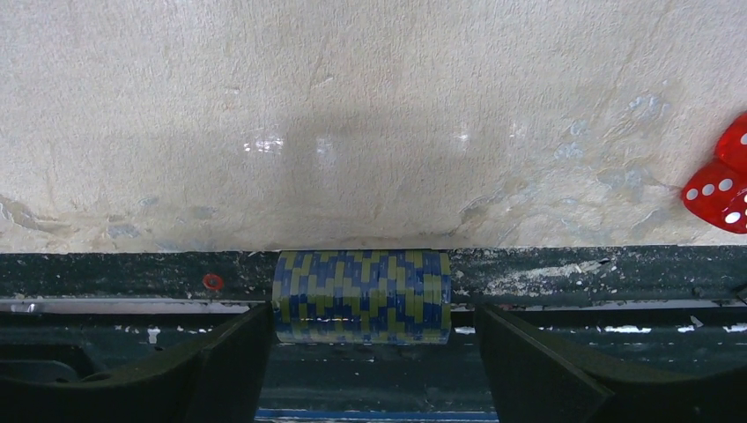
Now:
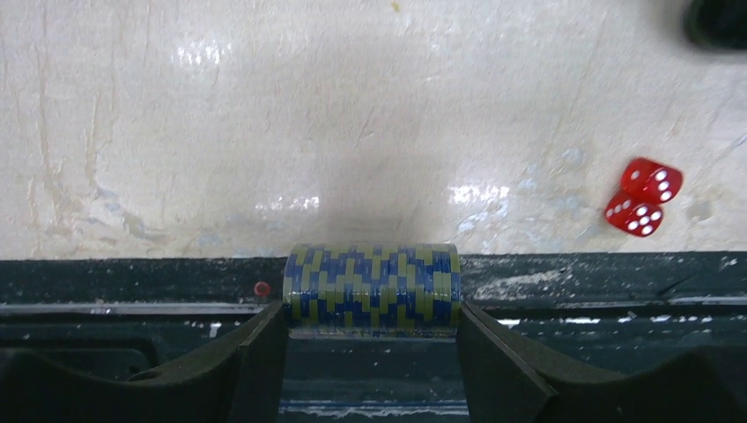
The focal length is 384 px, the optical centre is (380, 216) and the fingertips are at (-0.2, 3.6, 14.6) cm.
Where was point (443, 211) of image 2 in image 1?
[442, 192]
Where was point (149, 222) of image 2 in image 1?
[37, 209]
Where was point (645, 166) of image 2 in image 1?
out of view
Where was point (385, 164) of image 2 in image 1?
[353, 124]
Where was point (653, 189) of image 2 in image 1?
out of view
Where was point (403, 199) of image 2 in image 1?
[383, 175]
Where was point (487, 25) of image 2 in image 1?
out of view
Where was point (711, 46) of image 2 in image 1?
out of view
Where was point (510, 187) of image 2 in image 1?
[542, 156]
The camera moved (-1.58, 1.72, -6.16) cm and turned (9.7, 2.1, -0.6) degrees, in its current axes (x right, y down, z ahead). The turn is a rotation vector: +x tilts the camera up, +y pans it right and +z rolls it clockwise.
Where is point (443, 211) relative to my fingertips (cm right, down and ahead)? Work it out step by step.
Same point in image 1: (442, 192)
Lens distortion: small
With the camera's turn undone = (442, 192) rotated by (-9.7, -2.1, 0.6) degrees = (428, 258)
Disparity in y = 258 - 211 = 47 px
Pixels from centre = 258 - 216 = 42 px
Depth = (focal length * move down - pixels from centre * move ahead) / disparity = (384 * 1.72 - 42 * (-6.16)) / 47 = (660.48 - (-258.72)) / 47 = 919.2 / 47 = 19.6 cm
Right of the camera = (x - centre x) * depth / focal length = (443 - 380) * 19.6 / 384 = 3.2 cm
Down from the camera = (y - centre y) * depth / focal length = (211 - 216) * 19.6 / 384 = -0.3 cm
Offset = (right, down, depth) - fingertips = (3.2, -0.3, 19.6) - (-0.2, 3.6, 14.6) = (3.4, -3.9, 5.0) cm
Would closing now pinch that exact spot? no
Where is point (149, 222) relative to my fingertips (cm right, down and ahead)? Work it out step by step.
Same point in image 1: (37, 209)
Lens distortion: small
With the camera's turn undone = (37, 209) rotated by (-9.7, -2.1, 0.6) degrees = (7, 271)
Disparity in x = 7 - 149 = -142 px
Pixels from centre = 7 - 380 = -373 px
Depth = (focal length * move right - pixels from centre * move ahead) / disparity = (384 * (-1.58) - (-373) * (-6.16)) / (-142) = (-606.72 - 2297.68) / (-142) = -2904.4 / (-142) = 20.5 cm
Right of the camera ≈ -12.5 cm
Down from the camera ≈ 0.3 cm
Offset = (right, down, depth) - fingertips = (-12.5, 0.3, 20.5) - (-0.2, 3.6, 14.6) = (-12.3, -3.3, 5.9) cm
Would closing now pinch that exact spot? no
